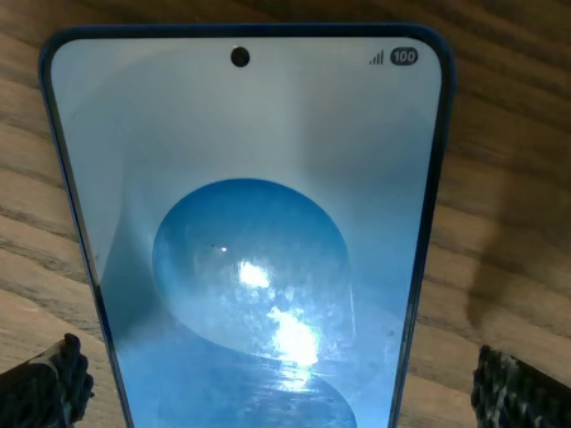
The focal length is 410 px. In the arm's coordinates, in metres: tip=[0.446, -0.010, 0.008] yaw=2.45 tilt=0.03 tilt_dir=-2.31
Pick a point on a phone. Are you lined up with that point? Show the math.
Phone: pixel (250, 134)
Spot straight below the gripper: (279, 357)
Error right in the image ≈ -0.006 m
Error up in the image ≈ 0.054 m
Image right, in the arm's axes = (cos(yaw), sin(yaw)) = (cos(2.45), sin(2.45)) = (-0.770, 0.638)
Image up, in the arm's axes = (-sin(yaw), cos(yaw)) = (-0.638, -0.770)
Move = error right * image right + error up * image up = -0.006 * (-0.770, 0.638) + 0.054 * (-0.638, -0.770) = (-0.030, -0.045) m
New position = tip + move = (0.446, -0.010) + (-0.030, -0.045) = (0.416, -0.055) m
Length of the move = sqrt((-0.030)^2 + (-0.045)^2) = 0.054 m
Lined up (within 0.02 m)? 0.054 >= 0.02, so no
